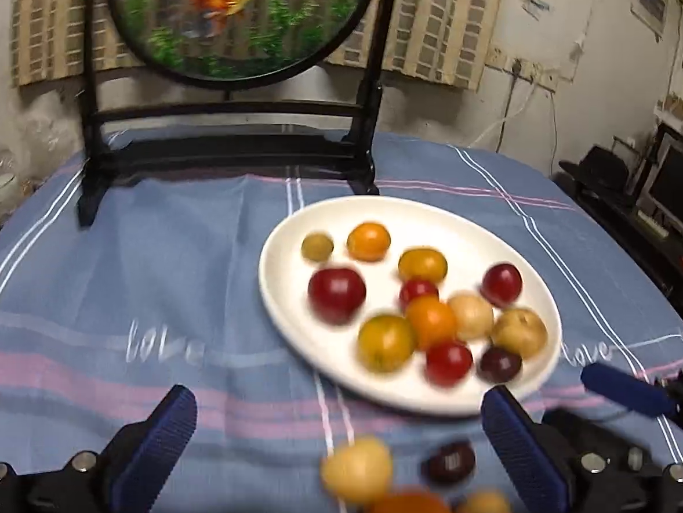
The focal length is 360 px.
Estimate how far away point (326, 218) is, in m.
0.338
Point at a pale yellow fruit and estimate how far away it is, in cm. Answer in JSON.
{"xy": [358, 471], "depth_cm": 15.9}
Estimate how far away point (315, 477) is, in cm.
18.0
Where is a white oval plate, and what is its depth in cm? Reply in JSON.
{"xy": [471, 249], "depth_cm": 35.3}
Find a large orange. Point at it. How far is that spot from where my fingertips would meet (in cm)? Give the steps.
Where the fingertips would meet: at (336, 378), depth ≈ 13.1 cm
Large orange: at (367, 243), depth ≈ 31.4 cm
Forward = object depth − fingertip depth = 31.4 − 13.1 = 18.3 cm
Right of the fingertips ≈ 2.7 cm
Down from the fingertips ≈ -7.2 cm
Straight-line distance = √(forward² + right² + down²) = √(18.3² + 2.7² + (-7.2)²) = 19.8 cm
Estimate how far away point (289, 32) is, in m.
0.321
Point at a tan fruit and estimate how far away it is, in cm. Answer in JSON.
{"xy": [519, 329], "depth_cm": 23.9}
